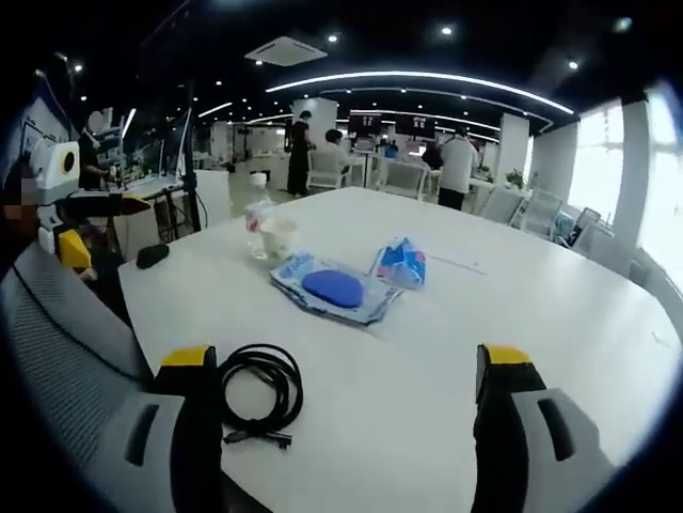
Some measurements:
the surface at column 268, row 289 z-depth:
37 cm.
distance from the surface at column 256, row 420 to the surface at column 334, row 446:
8 cm.
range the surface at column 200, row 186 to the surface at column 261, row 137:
434 cm.
